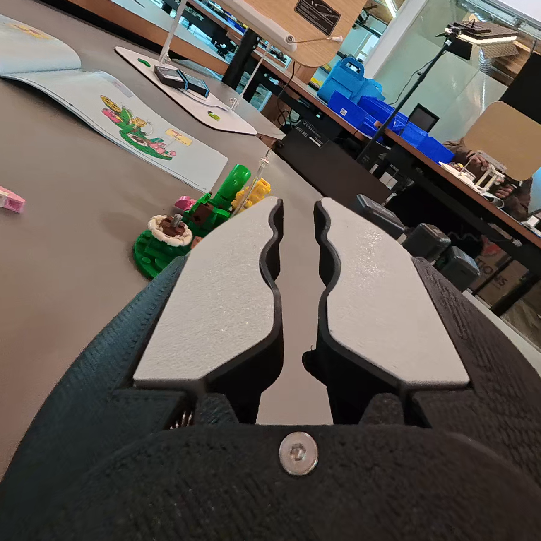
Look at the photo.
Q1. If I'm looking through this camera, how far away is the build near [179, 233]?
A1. 22.2 centimetres

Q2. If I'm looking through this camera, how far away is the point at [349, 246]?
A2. 9.7 centimetres

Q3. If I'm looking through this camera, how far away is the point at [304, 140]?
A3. 66.8 centimetres

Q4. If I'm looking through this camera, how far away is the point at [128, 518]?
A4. 5.1 centimetres

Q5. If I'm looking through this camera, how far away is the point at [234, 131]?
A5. 53.0 centimetres

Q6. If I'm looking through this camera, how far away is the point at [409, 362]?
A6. 6.8 centimetres

